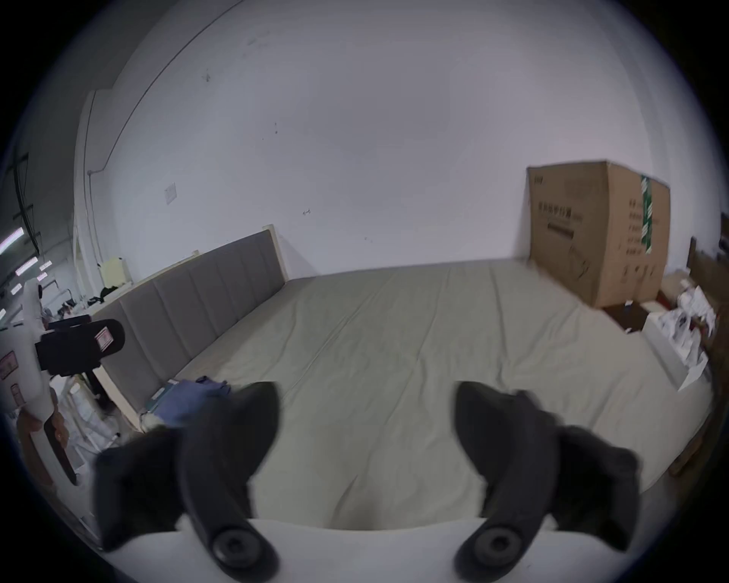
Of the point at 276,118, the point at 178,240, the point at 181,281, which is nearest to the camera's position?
the point at 181,281

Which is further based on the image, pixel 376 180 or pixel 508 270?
pixel 376 180

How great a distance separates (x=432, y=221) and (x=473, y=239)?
0.243 metres

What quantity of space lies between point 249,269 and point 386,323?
2.583 feet

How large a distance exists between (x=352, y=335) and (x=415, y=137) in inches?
38.34

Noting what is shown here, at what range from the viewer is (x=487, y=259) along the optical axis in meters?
1.046

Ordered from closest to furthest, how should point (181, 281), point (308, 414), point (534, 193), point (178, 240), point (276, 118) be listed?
1. point (308, 414)
2. point (181, 281)
3. point (534, 193)
4. point (276, 118)
5. point (178, 240)

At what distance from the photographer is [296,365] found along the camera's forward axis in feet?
1.855

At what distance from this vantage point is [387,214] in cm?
108.8

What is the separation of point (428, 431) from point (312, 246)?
1.157 metres

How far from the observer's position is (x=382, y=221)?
3.637ft

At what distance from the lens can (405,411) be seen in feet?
1.242

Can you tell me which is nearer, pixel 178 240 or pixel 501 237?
pixel 501 237

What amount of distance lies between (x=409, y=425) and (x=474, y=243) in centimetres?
99.8

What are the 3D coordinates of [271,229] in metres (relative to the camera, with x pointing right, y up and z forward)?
(-0.583, 0.395, 1.239)

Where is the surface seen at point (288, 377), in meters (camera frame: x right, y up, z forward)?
(-0.202, -0.228, 0.521)

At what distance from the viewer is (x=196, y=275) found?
0.715 meters

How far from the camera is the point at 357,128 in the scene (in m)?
0.910

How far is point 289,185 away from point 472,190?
101.2cm

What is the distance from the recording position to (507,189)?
2.872 feet

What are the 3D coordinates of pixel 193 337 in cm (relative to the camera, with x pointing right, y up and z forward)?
(-68.4, -18.3, 67.6)

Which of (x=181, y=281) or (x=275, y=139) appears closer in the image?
(x=181, y=281)

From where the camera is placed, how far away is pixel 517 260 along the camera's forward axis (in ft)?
3.126
